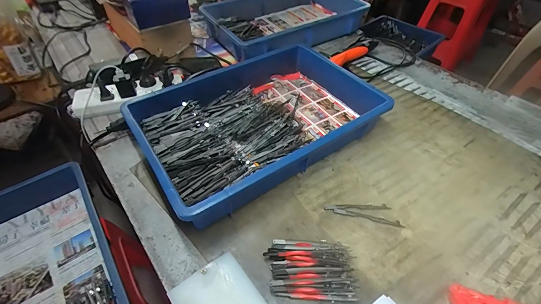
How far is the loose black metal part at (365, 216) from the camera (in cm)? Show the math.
Opposite edges: (327, 209), (403, 225)
True size: about 12.4 cm
Size in pixels = sqrt((403 - 327)^2 + (225 - 209)^2) = 78 px
Focal length: about 270 px
Distance = focal length * true size / size in pixels = 270 * 12.4 / 78 = 42.9 cm
